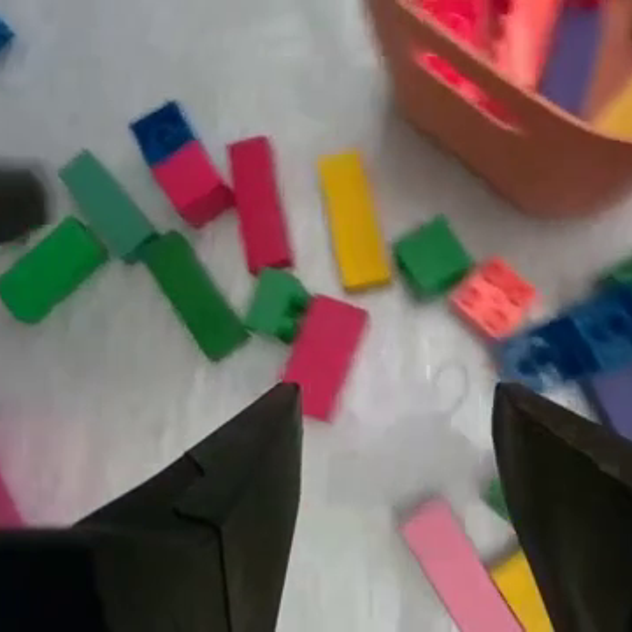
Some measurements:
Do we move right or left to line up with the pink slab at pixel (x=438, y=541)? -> Right
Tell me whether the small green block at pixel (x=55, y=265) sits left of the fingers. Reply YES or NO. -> YES
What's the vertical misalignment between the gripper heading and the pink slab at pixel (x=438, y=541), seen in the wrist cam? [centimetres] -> Down by 13.5 centimetres
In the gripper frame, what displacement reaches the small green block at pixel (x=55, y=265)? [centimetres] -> Left by 17.0 centimetres, down by 3.1 centimetres and forward by 21.6 centimetres
